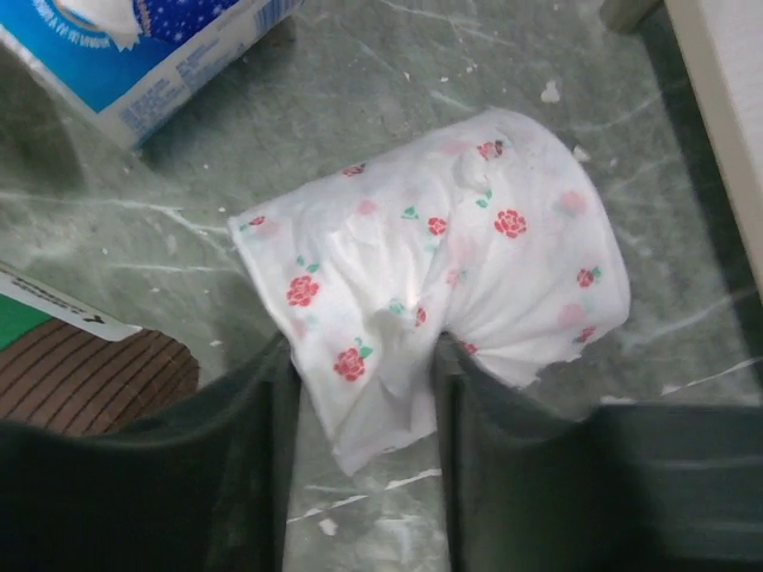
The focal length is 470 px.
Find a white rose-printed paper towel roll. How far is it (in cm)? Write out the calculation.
Location: (442, 274)
Edge pixels: (291, 346), (600, 201)
Span in pixels = sqrt((600 - 291)^2 + (346 - 201)^2) = 341 px
Physical span: about 10.6 cm
Distance from the camera = focal length * physical span / span in pixels = 470 * 10.6 / 341 = 14.6 cm
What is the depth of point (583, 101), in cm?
26.7
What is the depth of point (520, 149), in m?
0.151
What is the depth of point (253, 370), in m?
0.107
